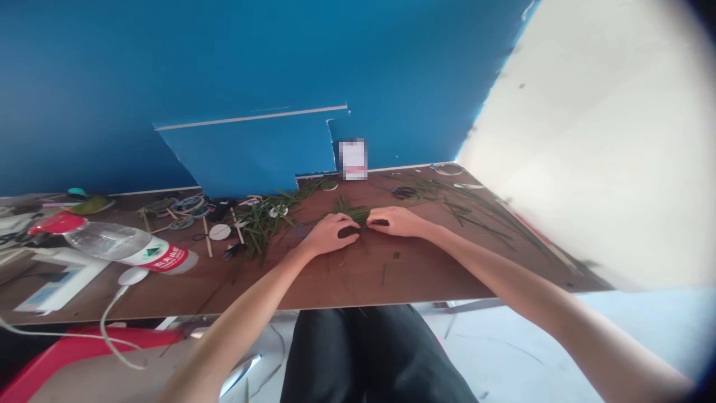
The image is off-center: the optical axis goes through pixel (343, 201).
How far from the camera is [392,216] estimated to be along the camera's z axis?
0.357 metres

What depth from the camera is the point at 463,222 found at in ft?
1.332

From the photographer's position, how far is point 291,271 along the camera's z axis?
1.026 ft

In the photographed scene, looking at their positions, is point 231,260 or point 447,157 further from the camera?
point 447,157

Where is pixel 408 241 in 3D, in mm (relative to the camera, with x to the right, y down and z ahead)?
(141, 116, 378)

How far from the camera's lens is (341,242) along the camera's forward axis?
1.196ft

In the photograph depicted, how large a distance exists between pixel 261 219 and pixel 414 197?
0.425m

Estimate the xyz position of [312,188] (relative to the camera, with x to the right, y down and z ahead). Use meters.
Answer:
(-0.101, -0.057, 0.572)

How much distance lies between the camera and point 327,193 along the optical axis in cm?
54.2

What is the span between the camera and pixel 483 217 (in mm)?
409

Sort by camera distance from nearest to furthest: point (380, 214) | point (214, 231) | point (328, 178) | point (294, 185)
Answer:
point (380, 214)
point (214, 231)
point (294, 185)
point (328, 178)

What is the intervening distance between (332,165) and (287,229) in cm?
26.8

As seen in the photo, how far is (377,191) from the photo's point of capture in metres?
0.528

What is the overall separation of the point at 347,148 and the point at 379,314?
58.2 cm

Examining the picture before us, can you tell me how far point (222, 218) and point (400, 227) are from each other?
1.581 ft

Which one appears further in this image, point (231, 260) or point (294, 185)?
point (294, 185)

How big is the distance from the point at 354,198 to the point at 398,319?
1.355 ft

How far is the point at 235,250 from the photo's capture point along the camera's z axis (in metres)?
0.406

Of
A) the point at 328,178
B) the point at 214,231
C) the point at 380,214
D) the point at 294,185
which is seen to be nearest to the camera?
the point at 380,214

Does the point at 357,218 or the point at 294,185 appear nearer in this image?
the point at 357,218

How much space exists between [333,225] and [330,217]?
0.036m

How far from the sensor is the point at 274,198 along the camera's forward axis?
1.754ft

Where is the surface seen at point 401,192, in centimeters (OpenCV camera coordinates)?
(16.9, -3.2, 50.8)
